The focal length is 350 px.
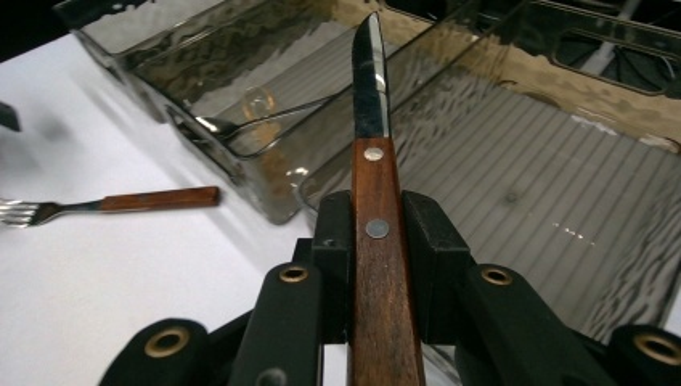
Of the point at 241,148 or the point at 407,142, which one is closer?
the point at 407,142

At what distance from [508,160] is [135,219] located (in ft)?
0.991

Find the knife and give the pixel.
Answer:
(373, 161)

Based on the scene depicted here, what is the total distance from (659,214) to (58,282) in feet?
1.338

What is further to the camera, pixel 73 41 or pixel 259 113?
pixel 73 41

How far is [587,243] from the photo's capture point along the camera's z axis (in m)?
0.231

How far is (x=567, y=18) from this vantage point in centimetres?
27.4

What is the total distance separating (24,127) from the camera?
1.211ft

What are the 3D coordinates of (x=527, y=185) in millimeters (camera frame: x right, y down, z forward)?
(141, -5, 261)

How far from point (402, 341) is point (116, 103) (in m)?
0.421

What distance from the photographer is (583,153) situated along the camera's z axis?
274 mm

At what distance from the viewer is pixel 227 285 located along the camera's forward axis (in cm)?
23.7

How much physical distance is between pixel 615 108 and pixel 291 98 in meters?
0.282

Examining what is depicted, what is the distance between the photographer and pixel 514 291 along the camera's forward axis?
0.206 ft

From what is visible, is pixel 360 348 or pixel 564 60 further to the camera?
pixel 564 60

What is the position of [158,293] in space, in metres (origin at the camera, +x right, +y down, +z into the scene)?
(-0.125, 0.069, 0.239)

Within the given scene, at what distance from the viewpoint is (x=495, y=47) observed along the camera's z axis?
287 millimetres

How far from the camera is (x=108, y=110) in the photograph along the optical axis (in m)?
0.372
